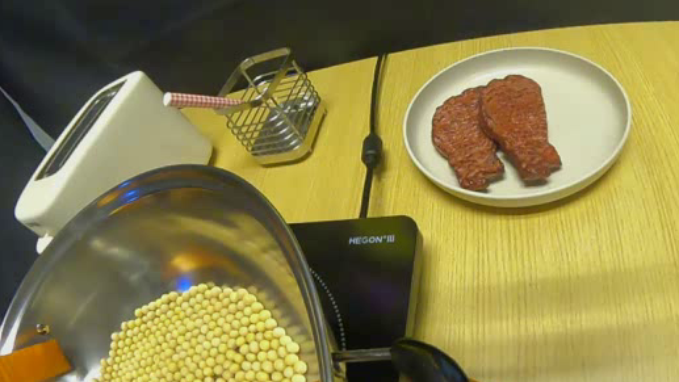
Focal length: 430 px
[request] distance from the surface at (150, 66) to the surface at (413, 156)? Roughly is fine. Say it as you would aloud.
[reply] fifty-one centimetres
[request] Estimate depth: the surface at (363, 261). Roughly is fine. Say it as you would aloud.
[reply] twenty-seven centimetres
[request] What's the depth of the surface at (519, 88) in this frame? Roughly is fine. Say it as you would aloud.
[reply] thirty-six centimetres
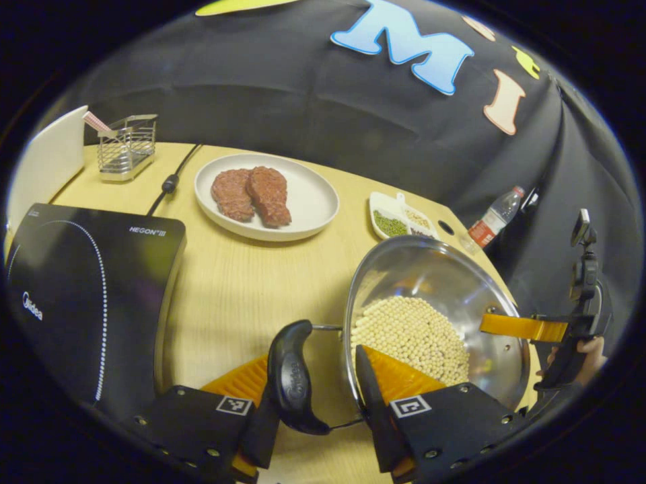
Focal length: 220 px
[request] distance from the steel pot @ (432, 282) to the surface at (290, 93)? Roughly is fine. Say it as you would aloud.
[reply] fifty centimetres
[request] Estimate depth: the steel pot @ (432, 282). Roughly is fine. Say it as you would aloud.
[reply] twenty-five centimetres
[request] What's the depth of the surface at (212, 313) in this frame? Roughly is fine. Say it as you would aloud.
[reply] sixteen centimetres
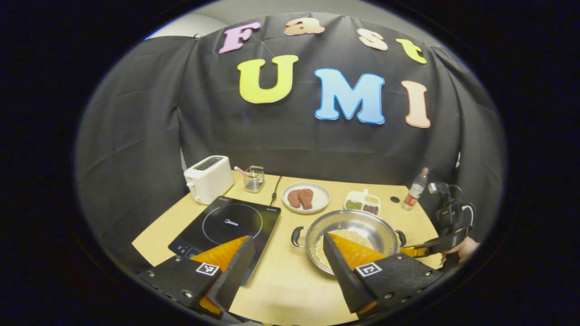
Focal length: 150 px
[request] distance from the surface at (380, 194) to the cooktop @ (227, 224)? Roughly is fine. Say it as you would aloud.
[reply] seventy-three centimetres
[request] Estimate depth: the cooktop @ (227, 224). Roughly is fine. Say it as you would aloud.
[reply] forty-one centimetres
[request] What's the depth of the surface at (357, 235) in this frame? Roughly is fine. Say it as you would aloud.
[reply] forty-one centimetres
